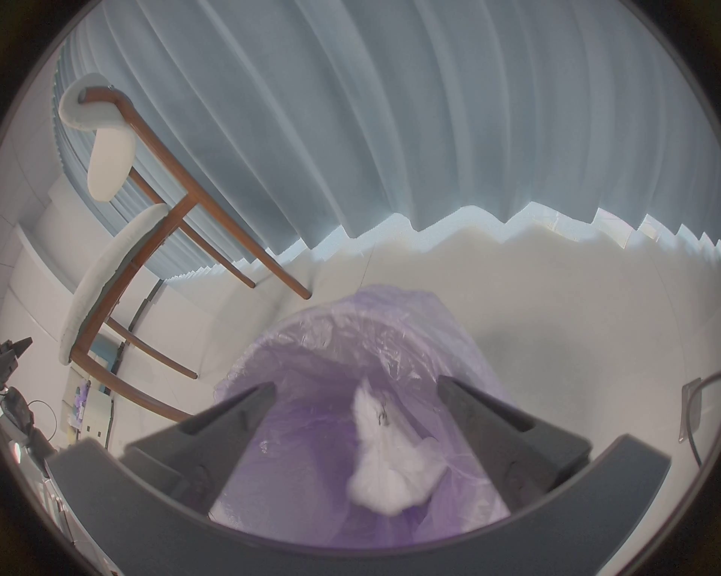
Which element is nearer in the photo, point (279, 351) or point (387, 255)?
point (279, 351)

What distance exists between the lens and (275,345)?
17.6cm

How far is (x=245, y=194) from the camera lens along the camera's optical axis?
570 millimetres

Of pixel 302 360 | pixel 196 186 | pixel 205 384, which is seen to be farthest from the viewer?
pixel 205 384

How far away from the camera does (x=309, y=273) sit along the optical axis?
635 millimetres

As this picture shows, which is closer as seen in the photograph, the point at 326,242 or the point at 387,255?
the point at 387,255

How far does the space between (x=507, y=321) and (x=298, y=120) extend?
58.6cm

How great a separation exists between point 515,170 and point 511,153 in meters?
0.04

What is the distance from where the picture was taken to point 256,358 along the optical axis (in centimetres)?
17.4

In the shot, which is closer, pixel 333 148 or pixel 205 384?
pixel 333 148

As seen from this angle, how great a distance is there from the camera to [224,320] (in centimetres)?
70.3

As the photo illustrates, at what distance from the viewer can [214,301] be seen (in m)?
0.85

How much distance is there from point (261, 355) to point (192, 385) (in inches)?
28.77

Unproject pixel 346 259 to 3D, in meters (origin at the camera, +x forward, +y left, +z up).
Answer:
(0.597, 0.041, 0.093)

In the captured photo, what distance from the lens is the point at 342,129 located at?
14.68 inches

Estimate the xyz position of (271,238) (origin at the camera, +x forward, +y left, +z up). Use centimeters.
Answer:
(70.9, 34.7, 20.2)

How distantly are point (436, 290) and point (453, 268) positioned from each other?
72mm

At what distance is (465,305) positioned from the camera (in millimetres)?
357

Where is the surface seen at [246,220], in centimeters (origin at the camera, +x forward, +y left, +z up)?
(64.1, 42.5, 25.8)

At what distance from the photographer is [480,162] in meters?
0.34

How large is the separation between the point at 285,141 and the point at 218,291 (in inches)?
32.39

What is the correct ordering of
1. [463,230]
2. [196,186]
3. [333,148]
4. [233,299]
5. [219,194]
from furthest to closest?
[233,299] > [219,194] > [463,230] > [333,148] > [196,186]

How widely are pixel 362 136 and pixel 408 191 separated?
184mm
